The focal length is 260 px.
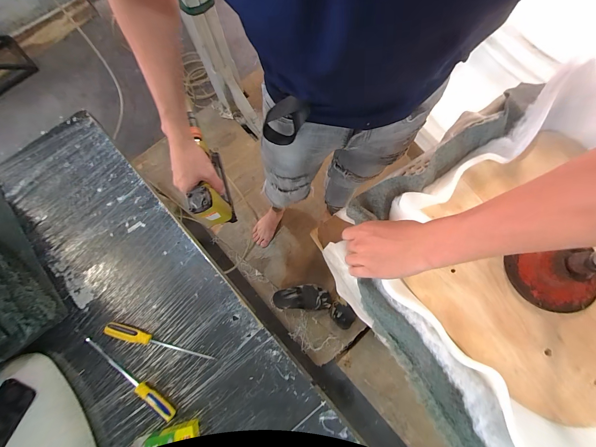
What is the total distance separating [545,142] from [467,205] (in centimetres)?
19.5

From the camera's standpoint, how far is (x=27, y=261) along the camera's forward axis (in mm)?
709

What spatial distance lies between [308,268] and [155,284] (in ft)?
2.066

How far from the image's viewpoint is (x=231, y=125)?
4.708 feet

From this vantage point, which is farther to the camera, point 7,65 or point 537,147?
point 7,65

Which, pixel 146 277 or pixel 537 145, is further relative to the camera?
pixel 146 277

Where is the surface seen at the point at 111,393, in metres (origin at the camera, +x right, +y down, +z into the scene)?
(-0.465, 0.424, 0.651)

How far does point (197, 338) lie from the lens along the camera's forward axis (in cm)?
68.0

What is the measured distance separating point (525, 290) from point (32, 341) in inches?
42.65

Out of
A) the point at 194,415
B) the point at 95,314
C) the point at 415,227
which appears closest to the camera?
the point at 415,227

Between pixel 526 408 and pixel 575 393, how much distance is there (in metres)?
0.087

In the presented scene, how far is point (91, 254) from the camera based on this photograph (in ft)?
2.433

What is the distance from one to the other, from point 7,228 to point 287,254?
3.019 feet

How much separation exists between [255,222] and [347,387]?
0.927 m

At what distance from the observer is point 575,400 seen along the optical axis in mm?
388

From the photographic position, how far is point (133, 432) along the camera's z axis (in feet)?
2.039

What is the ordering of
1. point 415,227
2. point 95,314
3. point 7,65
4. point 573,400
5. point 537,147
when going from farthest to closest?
point 7,65 > point 95,314 > point 537,147 > point 573,400 > point 415,227

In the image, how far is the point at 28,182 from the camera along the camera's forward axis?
0.807 metres

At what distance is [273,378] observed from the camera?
0.651 m

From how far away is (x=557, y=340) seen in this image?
40.4 centimetres

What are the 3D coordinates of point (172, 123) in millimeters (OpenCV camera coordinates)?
(-208, -165, 433)

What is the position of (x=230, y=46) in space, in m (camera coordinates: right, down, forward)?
(-0.285, -0.746, 1.102)

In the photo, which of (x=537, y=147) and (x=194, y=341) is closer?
(x=537, y=147)
